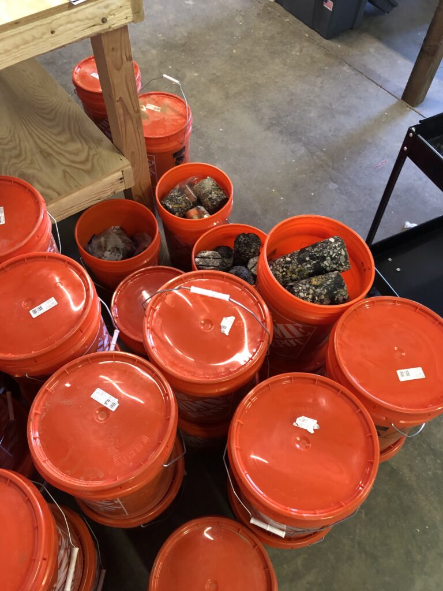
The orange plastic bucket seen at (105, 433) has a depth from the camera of 119 centimeters.
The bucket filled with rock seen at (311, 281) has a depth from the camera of 145 centimeters.
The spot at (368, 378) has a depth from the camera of 129 centimeters.
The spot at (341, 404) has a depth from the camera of 126 centimeters.
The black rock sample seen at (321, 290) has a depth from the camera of 143 centimeters.
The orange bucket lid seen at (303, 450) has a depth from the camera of 121 centimeters.
